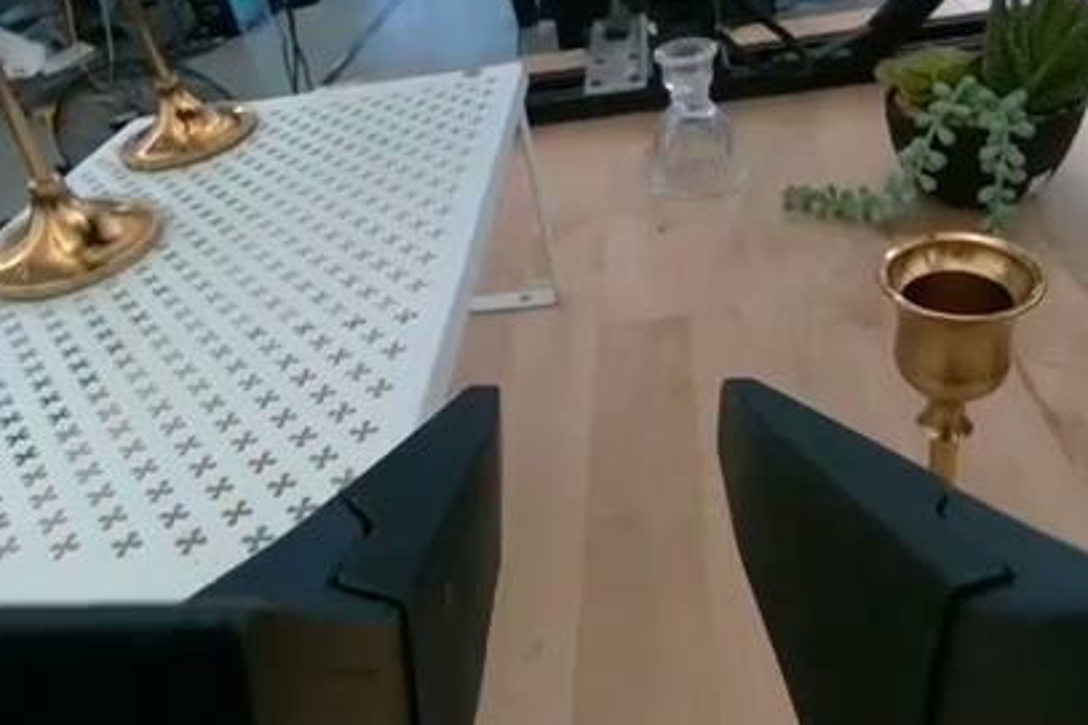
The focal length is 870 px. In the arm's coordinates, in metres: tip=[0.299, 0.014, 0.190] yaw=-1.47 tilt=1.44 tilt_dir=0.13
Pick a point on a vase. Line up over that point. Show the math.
Vase: at (1046, 145)
Where the gripper would land: below the picture
Offset right in the picture: about 0.242 m
Offset up in the picture: about 0.339 m
Picture right, in the arm's axes = (cos(yaw), sin(yaw)) = (cos(-1.47), sin(-1.47)) = (0.101, -0.995)
Picture up, in the arm's axes = (-sin(yaw), cos(yaw)) = (0.995, 0.101)
Move = offset right * picture right + offset up * picture up = 0.242 * (0.101, -0.995) + 0.339 * (0.995, 0.101) = (0.362, -0.207) m
New position = tip + move = (0.299, 0.014) + (0.362, -0.207) = (0.661, -0.193) m
Length of the move = sqrt(0.362^2 + (-0.207)^2) = 0.417 m
Lined up before the move (within 0.02 m)? 0.417 >= 0.02, so no
